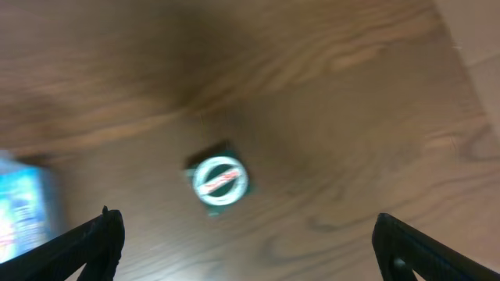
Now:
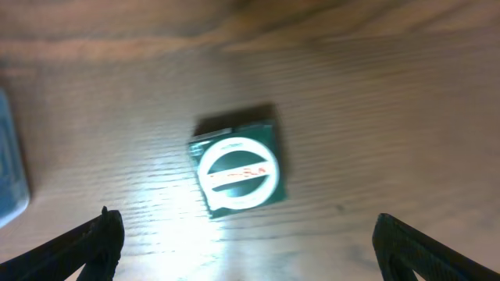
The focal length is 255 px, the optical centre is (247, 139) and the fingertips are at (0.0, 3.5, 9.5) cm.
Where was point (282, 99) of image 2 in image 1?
[233, 135]
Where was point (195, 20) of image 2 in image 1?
[167, 105]
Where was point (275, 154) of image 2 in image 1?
[239, 162]
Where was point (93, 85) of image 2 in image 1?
[114, 154]
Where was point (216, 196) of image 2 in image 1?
[210, 198]
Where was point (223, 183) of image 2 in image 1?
[213, 188]
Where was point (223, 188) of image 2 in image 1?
[213, 191]
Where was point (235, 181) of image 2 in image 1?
[220, 185]
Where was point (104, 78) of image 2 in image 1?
[119, 149]
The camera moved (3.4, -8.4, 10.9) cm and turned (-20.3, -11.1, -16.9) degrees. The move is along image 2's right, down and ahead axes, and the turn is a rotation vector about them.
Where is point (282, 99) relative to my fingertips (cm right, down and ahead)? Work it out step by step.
Match in image 1: (233, 135)
Lens distortion: small
With the camera's turn undone = (233, 135) rotated by (20.3, 11.1, 16.9) degrees = (299, 44)
Parallax in y = 44 − 99 = -55 px
Pixels from centre = 44 − 139 = -95 px
Depth = (focal length × move down − pixels from centre × move ahead) / parallax = (255 × (-8.4) − (-95) × 10.9) / (-55) = (-2142 − (-1035.5)) / (-55) = -1106.5 / (-55) = 20.1 cm
Right of the camera = (x − centre x) × depth / focal length = (282 − 247) × 20.1 / 255 = 2.8 cm
Down from the camera = (y − centre y) × depth / focal length = (99 − 139) × 20.1 / 255 = -3.2 cm
From the fingertips = (right, down, depth) − fingertips = (2.8, -3.2, 20.1) − (0.0, 3.5, 9.5) = (2.8, -6.7, 10.6) cm
Between the fingers? no
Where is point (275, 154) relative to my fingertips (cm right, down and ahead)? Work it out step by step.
Match in image 1: (239, 162)
Lens distortion: small
With the camera's turn undone = (239, 162) rotated by (20.3, 11.1, 16.9) degrees = (296, 75)
Parallax in y = 75 − 154 = -79 px
Pixels from centre = 75 − 139 = -64 px
Depth = (focal length × move down − pixels from centre × move ahead) / parallax = (255 × (-8.4) − (-64) × 10.9) / (-79) = (-2142 − (-697.6)) / (-79) = -1444.4 / (-79) = 18.3 cm
Right of the camera = (x − centre x) × depth / focal length = (275 − 247) × 18.3 / 255 = 2.0 cm
Down from the camera = (y − centre y) × depth / focal length = (154 − 139) × 18.3 / 255 = 1.1 cm
From the fingertips = (right, down, depth) − fingertips = (2.0, 1.1, 18.3) − (0.0, 3.5, 9.5) = (2.0, -2.4, 8.8) cm
Between the fingers? no
